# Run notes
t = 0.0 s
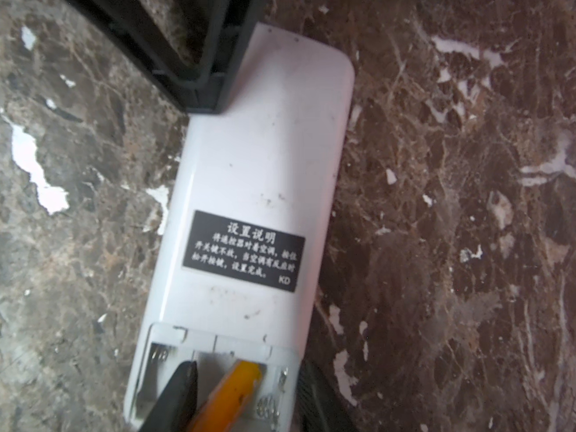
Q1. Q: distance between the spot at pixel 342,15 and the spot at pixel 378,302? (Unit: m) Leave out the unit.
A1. 0.114

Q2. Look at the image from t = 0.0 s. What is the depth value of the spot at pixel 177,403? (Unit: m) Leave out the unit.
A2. 0.070

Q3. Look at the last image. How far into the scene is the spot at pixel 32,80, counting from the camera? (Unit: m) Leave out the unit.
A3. 0.089

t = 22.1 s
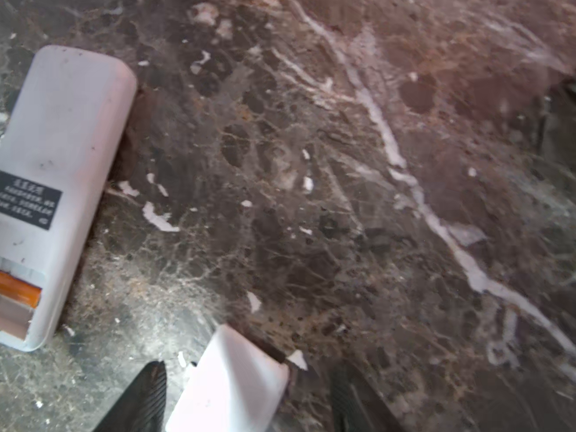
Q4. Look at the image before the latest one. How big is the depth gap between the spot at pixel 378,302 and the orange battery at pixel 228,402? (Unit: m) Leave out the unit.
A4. 0.047

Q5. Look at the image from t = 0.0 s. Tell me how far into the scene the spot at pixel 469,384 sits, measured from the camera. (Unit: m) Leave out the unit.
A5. 0.145

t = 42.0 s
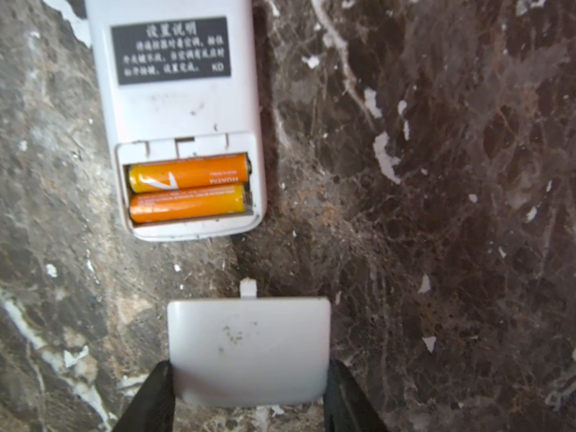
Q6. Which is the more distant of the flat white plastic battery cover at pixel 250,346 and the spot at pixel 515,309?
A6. spot at pixel 515,309

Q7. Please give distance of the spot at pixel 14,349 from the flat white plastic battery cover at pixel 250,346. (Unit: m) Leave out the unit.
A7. 0.116

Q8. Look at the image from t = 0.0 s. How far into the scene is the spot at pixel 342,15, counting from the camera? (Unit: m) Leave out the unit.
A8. 0.128

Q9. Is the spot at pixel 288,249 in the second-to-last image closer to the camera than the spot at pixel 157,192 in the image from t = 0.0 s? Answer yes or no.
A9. No.

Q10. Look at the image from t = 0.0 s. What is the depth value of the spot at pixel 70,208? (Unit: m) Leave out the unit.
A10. 0.092

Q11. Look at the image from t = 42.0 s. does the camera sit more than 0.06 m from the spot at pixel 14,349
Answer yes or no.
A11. Yes.

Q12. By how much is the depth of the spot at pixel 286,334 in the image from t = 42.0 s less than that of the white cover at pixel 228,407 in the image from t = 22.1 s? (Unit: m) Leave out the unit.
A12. 0.032

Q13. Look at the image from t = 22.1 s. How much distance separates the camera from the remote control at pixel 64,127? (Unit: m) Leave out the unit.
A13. 0.124

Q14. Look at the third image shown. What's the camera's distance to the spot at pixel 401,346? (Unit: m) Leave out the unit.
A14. 0.151

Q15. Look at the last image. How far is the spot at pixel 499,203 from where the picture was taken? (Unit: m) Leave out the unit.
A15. 0.145

